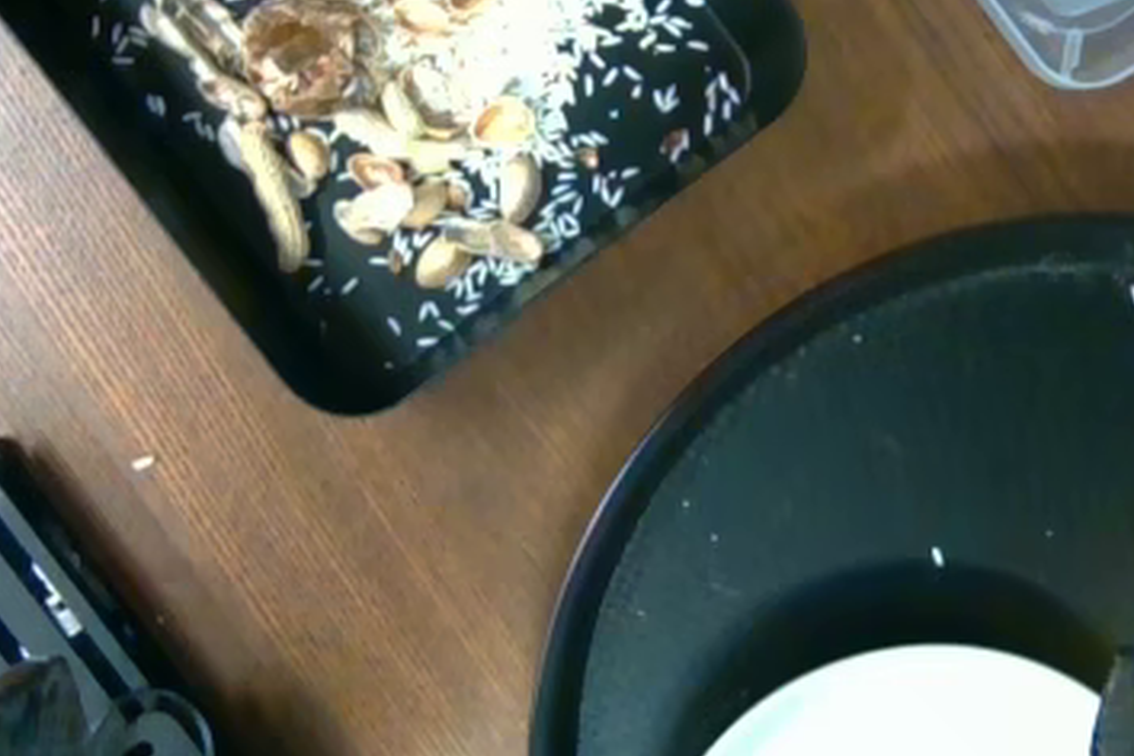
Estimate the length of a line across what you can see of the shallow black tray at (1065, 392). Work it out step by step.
Actual size ≈ 15.4 cm
Opposite edges: (904, 251), (1051, 664)
Size in pixels = √((1051 - 904)² + (664 - 251)²) = 438 px
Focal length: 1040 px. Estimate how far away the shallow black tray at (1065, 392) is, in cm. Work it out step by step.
Distance = focal length · actual size / size in pixels = 1040 · 15.4 / 438 = 36.6 cm
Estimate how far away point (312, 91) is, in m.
0.337
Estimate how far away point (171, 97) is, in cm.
34.3
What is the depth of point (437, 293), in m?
0.347
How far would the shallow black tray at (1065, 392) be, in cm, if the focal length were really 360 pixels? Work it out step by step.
Distance = focal length · actual size / size in pixels = 360 · 15.4 / 438 = 12.7 cm
